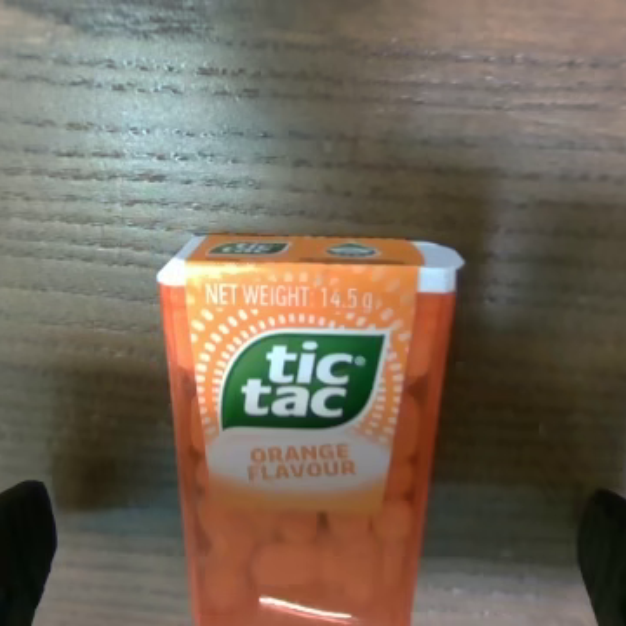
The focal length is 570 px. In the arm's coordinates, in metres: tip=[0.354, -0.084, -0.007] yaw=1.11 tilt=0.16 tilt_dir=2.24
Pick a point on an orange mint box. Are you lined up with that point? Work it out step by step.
Orange mint box: at (313, 426)
Going straight down, the gripper lands at: (305, 523)
Offset right in the image ≈ 0.001 m
Offset up in the image ≈ 0.025 m
Image right, in the arm's axes = (cos(yaw), sin(yaw)) = (cos(1.11), sin(1.11)) = (0.445, 0.896)
Image up, in the arm's axes = (-sin(yaw), cos(yaw)) = (-0.896, 0.445)
Move = offset right · image right + offset up · image up = 0.001 · (0.445, 0.896) + 0.025 · (-0.896, 0.445) = (-0.022, 0.012) m
New position = tip + move = (0.354, -0.084) + (-0.022, 0.012) = (0.332, -0.072) m
Length of the move = √((-0.022)² + 0.012²) = 0.025 m
Lined up (within 0.02 m)? 0.025 ≥ 0.02, so no
